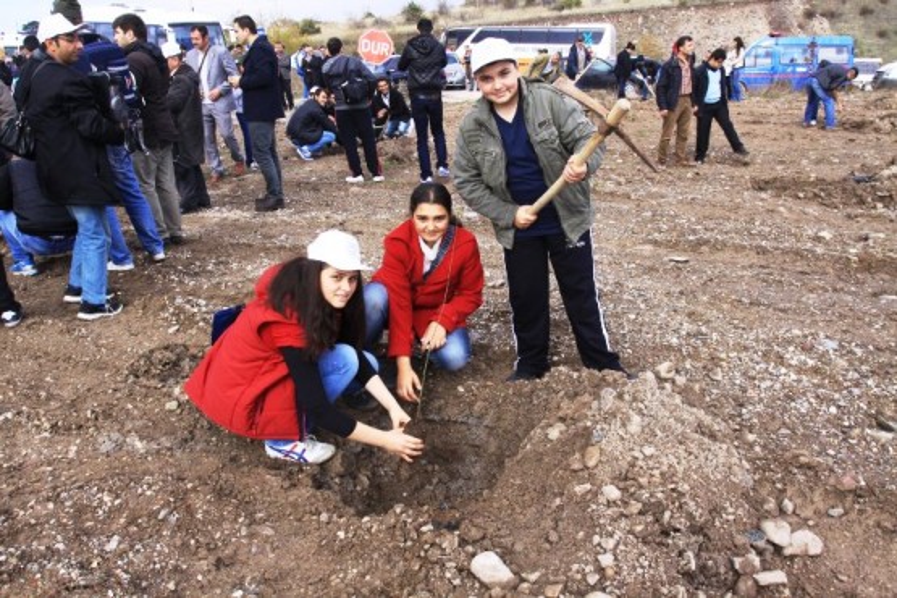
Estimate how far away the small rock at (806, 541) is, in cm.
243.4
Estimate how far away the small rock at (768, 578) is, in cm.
230.1
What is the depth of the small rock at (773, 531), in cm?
248.6
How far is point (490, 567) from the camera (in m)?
2.31
